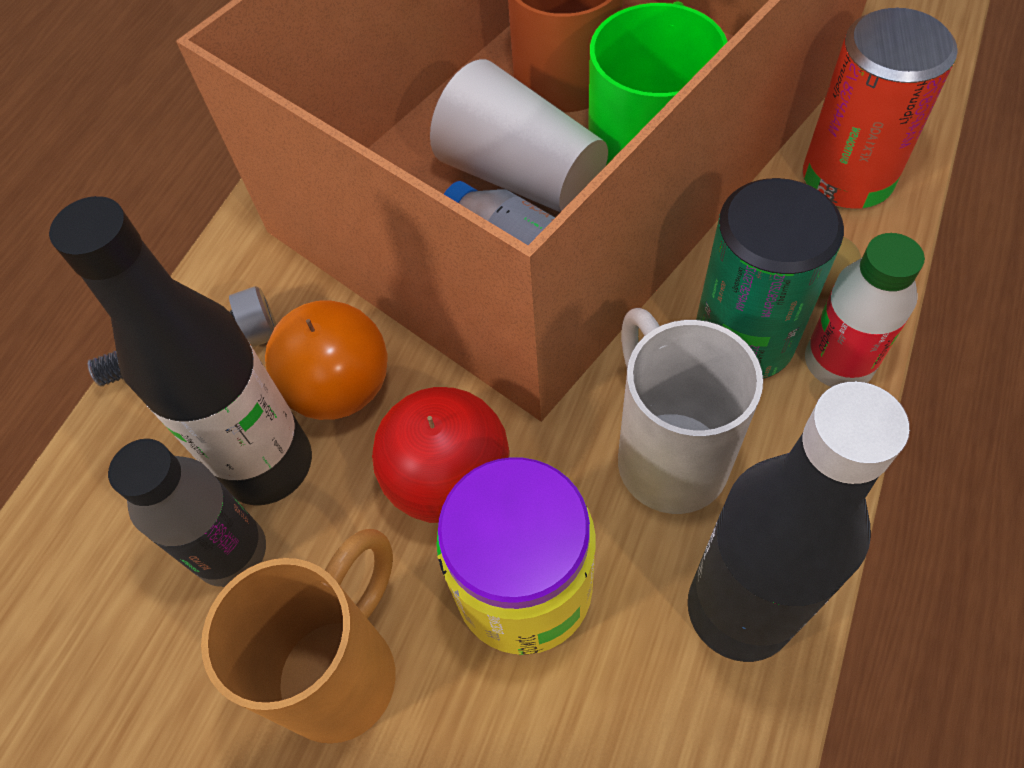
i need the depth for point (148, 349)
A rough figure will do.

392 mm

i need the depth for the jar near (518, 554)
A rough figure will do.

400 mm

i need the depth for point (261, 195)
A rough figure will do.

588 mm

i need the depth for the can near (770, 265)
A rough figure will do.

450 mm

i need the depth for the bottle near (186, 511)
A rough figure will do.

429 mm

